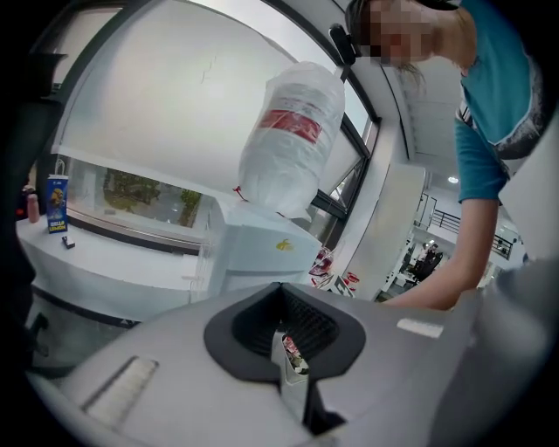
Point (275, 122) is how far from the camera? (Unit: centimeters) 27.0 cm.
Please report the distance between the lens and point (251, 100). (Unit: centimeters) 61.5 cm.
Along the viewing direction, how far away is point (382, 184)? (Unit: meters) 1.253 m.
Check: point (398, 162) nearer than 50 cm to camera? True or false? False.
